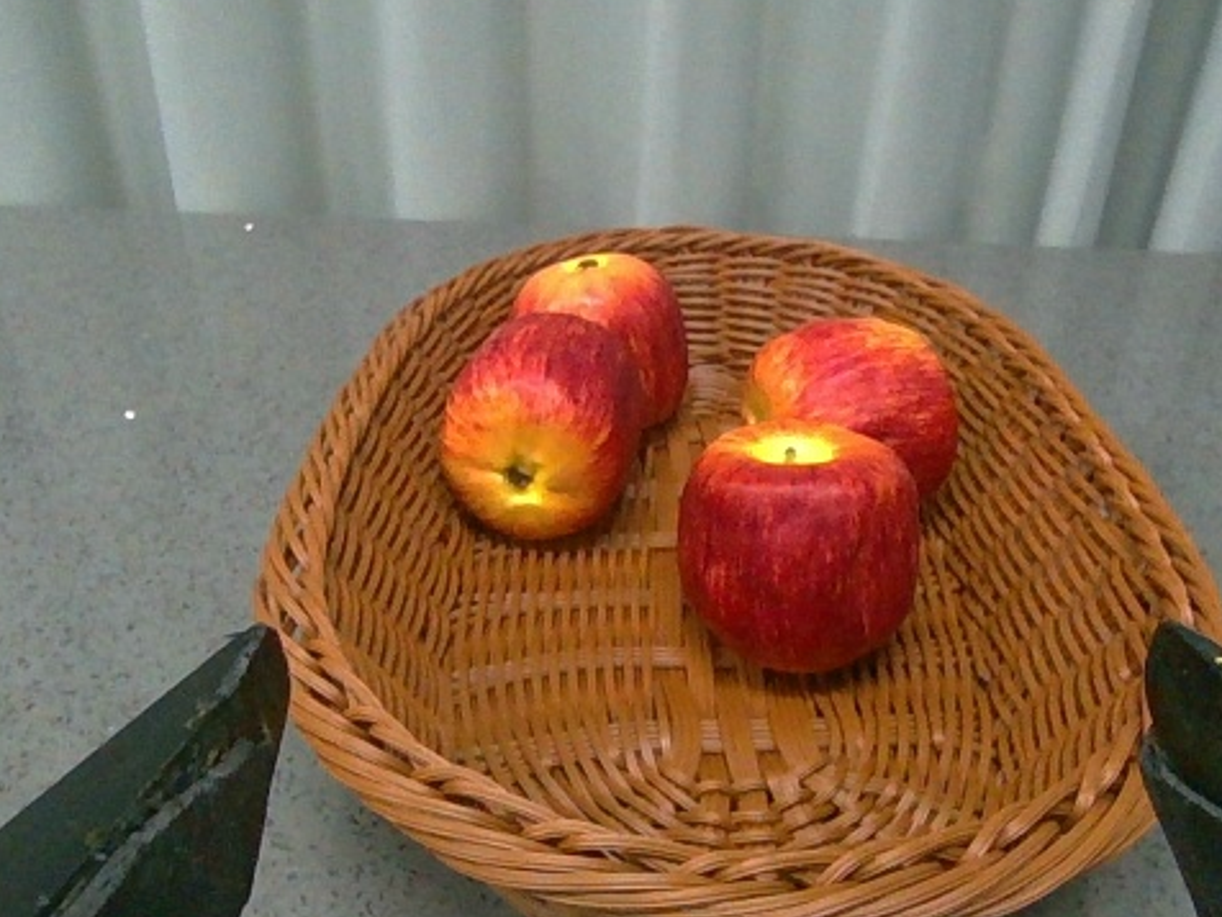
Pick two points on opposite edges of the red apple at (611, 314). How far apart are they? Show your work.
True span ≈ 6.7 cm
Endpoints: (554, 264), (686, 378)
Span in pixels = sqrt((686 - 554)^2 + (378 - 264)^2) = 174 px
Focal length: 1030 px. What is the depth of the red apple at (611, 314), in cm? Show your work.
Distance = focal length * true span / span in pixels = 1030 * 6.7 / 174 = 39.7 cm
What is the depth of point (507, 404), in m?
0.317
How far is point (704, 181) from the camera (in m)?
0.666
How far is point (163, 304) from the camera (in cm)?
54.9
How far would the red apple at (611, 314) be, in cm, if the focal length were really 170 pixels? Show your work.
Distance = focal length * true span / span in pixels = 170 * 6.7 / 174 = 6.5 cm
